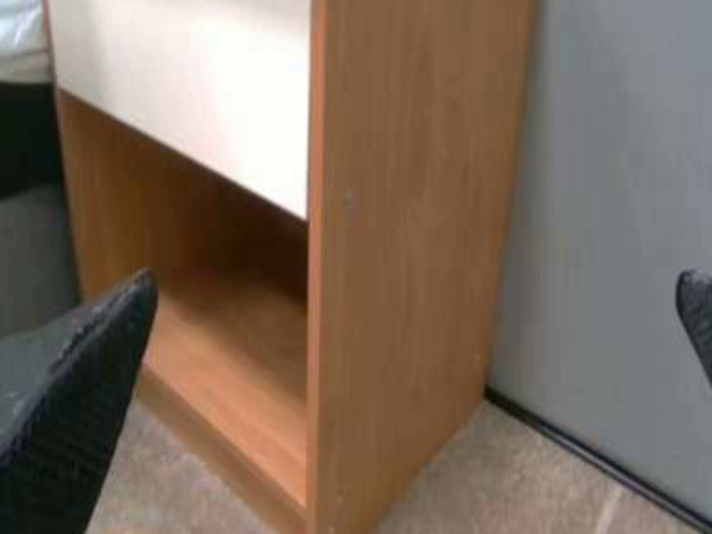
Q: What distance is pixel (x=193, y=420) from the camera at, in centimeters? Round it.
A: Approx. 65 cm.
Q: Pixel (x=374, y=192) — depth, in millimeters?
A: Approx. 483 mm.
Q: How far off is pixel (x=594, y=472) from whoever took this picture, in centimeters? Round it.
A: Approx. 71 cm.
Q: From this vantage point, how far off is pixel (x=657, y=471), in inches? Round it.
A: Approx. 26 in.
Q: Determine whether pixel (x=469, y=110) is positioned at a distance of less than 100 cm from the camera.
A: Yes.
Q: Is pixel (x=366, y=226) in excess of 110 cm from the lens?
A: No.
